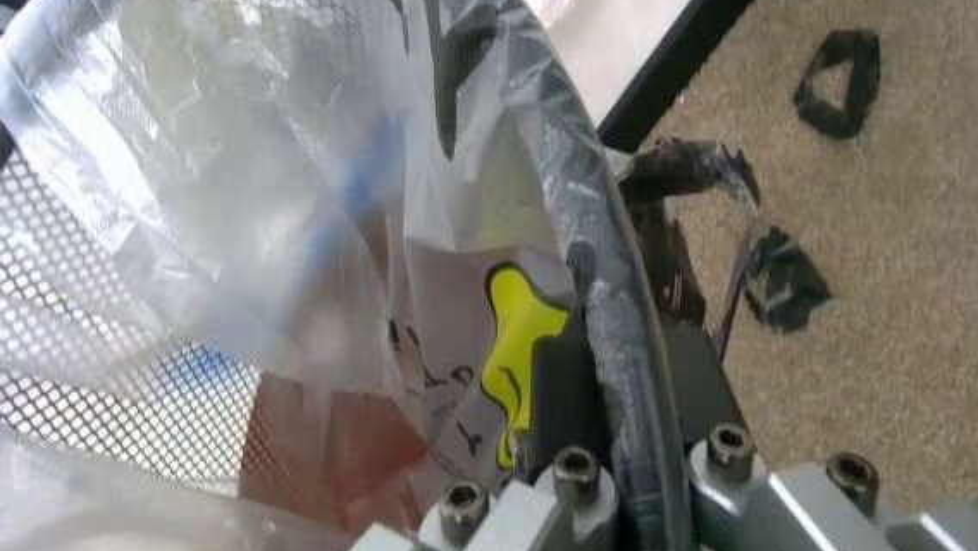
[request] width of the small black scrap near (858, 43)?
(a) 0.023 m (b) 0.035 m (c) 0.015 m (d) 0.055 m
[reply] d
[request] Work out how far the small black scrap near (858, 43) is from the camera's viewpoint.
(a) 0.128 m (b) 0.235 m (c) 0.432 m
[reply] c
